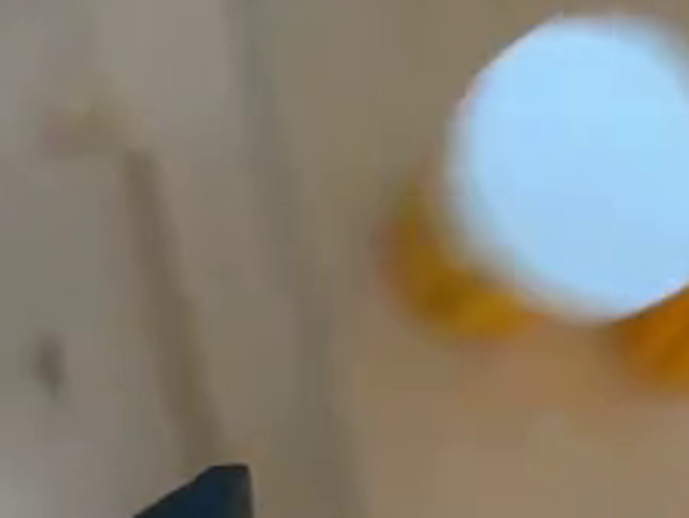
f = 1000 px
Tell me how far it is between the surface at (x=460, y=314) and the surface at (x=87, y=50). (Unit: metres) Approximately 0.210 m.
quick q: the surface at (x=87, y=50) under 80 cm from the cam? Yes.
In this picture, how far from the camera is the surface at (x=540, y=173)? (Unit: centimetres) Approximately 14.9 cm.
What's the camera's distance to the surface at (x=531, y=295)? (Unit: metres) Approximately 0.149 m.
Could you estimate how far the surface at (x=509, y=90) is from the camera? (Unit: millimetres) Approximately 152 mm.
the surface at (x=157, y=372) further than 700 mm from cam No.
